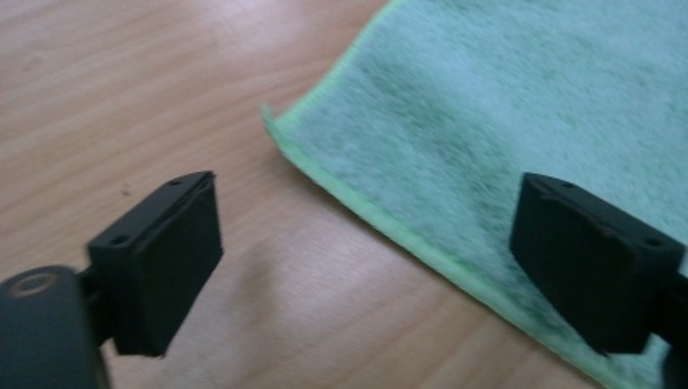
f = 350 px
Tell me the distance between the spot at (265,114) and the spot at (150,367). [centimetres] Digits only.

9.7

How far is the spot at (140,161) from me, looking through this camera in centimetres? Digits only.

13.7

I need to know: is the spot at (265,114) nearer the camera than the spot at (150,367) is? Return a boolean.

False

Which of the spot at (628,328) and the spot at (427,102) is at the front, depth-wise?

spot at (628,328)

Straight-line distance, the spot at (427,102) to the spot at (437,281) in centimetres? Digits only.

7.3

How far is the spot at (628,328) to the spot at (177,114) in centimetres? Digits only.

15.9

